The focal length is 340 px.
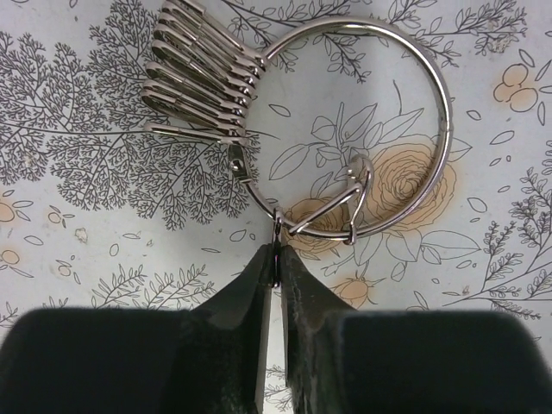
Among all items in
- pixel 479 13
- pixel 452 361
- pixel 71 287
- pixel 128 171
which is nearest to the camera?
pixel 452 361

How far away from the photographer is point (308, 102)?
12.7 cm

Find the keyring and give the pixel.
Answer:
(199,78)

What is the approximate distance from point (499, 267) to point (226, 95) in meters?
0.138

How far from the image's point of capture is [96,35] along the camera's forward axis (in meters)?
0.122

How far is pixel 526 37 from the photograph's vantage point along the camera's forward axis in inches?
4.50

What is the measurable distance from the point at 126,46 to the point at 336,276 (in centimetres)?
12.7

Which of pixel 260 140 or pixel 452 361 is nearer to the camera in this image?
pixel 452 361

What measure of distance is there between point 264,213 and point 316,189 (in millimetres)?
24

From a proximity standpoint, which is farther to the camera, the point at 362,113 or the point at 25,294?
the point at 25,294

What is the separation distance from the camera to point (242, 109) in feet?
0.411

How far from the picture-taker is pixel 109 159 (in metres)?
0.140

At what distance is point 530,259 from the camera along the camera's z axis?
0.480ft

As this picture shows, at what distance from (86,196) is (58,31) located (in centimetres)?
6.4

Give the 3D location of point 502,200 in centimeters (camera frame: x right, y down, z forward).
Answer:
(9.1, -0.4, 13.7)

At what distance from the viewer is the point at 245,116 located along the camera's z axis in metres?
0.128

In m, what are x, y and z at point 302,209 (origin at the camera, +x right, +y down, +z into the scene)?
(0.010, -0.001, 0.143)

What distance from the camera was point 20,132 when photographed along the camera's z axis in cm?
13.8
